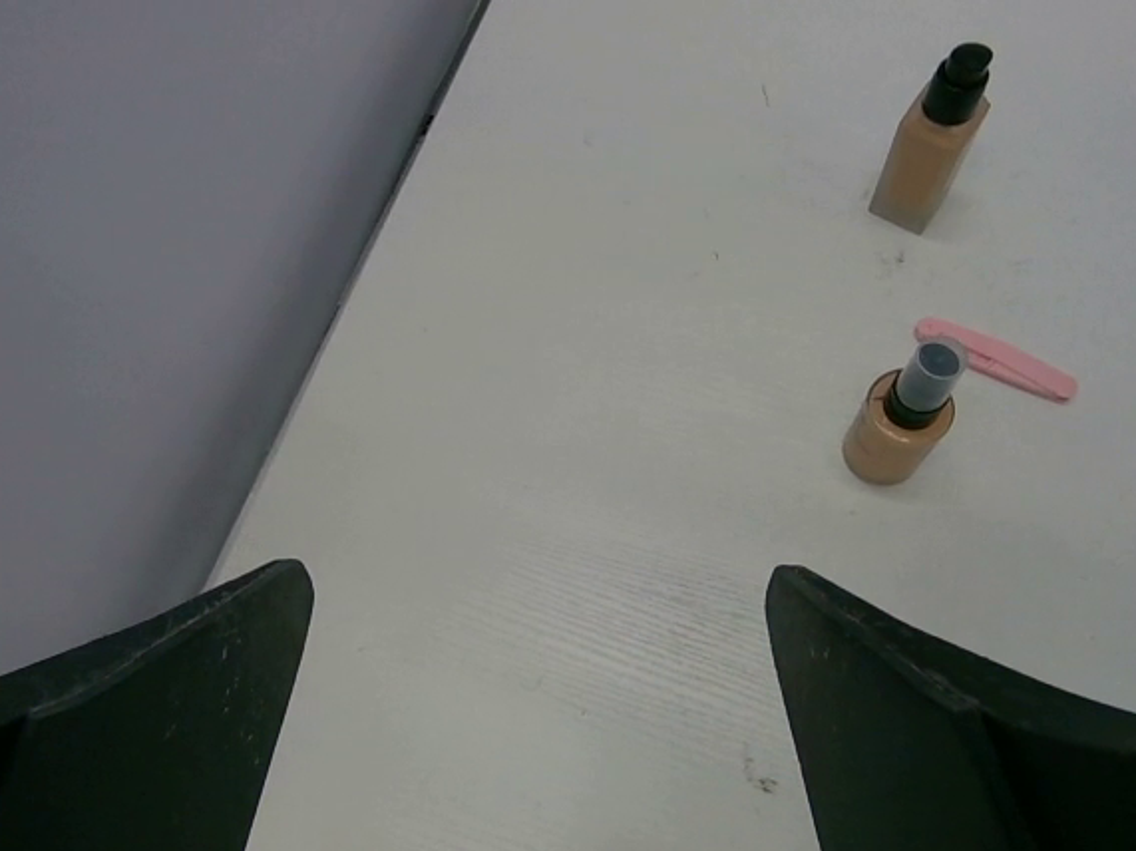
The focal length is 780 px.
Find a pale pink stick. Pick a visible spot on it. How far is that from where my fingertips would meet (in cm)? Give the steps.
Where the fingertips would meet: at (537, 579), depth: about 14.9 cm
Pale pink stick: at (993, 356), depth: about 37.8 cm
Forward = object depth - fingertip depth = 37.8 - 14.9 = 22.9 cm
Right of the fingertips: about 21.5 cm
Down from the fingertips: about -8.3 cm
Total distance = sqrt(forward^2 + right^2 + down^2) = sqrt(22.9^2 + 21.5^2 + (-8.3)^2) = 32.5 cm
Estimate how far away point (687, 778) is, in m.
0.336
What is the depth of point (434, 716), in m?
0.359
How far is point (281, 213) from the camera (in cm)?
42.1
